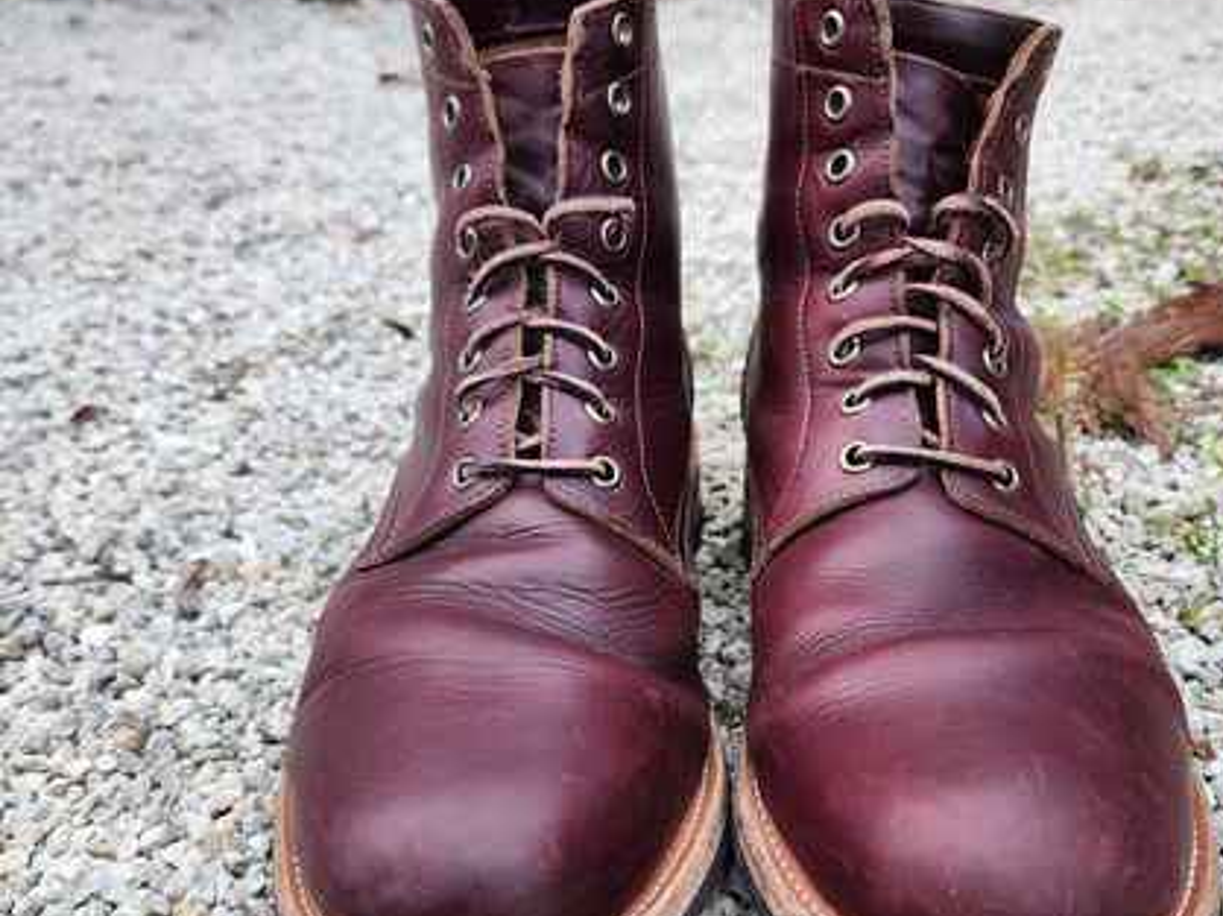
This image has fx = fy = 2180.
range to the boot toe cap @ x=987, y=809 = 19 in
shallower of the boot shaft @ x=551, y=256 and the surface at x=1145, y=864 = the surface at x=1145, y=864
the burgundy leather boot @ x=522, y=560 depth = 21 in
estimated depth of the surface at x=481, y=422 = 22 in
